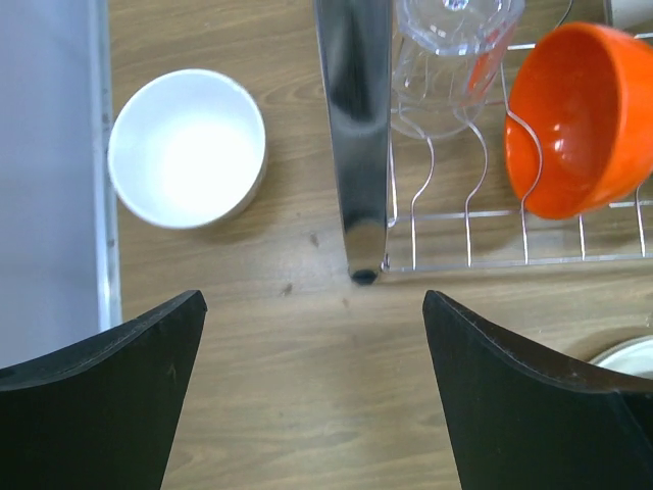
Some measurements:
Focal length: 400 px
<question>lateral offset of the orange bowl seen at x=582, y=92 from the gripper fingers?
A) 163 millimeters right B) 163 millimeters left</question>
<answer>A) 163 millimeters right</answer>
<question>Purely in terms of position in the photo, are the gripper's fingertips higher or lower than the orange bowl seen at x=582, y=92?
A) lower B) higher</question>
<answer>A) lower</answer>
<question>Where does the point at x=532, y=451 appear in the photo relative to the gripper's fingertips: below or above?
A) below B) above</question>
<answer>A) below</answer>
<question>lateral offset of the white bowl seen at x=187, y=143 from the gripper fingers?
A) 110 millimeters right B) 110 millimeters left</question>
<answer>B) 110 millimeters left</answer>
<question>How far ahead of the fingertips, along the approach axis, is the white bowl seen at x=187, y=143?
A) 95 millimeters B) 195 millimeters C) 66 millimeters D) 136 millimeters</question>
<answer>B) 195 millimeters</answer>
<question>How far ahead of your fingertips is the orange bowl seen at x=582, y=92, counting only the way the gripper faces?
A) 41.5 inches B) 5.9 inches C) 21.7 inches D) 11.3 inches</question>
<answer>B) 5.9 inches</answer>
